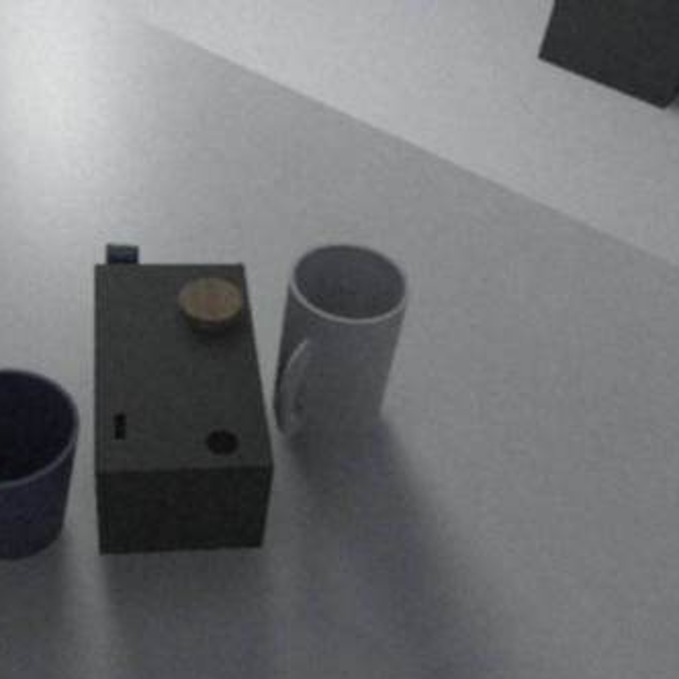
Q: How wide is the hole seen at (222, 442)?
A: Around 19 mm.
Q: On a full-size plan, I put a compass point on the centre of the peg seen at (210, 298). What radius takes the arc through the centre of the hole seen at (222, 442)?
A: Around 112 mm.
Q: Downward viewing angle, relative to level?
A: Around 43°.
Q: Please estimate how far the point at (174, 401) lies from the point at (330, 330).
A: Around 102 mm.
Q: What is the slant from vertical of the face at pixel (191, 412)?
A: Around 90°.
